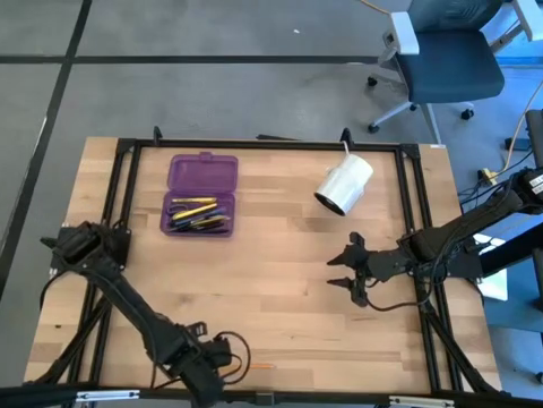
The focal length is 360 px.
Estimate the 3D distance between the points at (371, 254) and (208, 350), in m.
0.431
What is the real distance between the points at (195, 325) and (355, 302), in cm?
37.9
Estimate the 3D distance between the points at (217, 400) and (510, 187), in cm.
74.0
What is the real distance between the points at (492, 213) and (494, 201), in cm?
2.5
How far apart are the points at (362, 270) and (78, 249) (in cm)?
58.3
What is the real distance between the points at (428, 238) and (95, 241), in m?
0.681
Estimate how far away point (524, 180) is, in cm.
74.2
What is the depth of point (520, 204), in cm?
70.2
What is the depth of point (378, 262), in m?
0.765
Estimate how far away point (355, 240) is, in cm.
90.3
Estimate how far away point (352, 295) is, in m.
0.832
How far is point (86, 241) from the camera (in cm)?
66.8
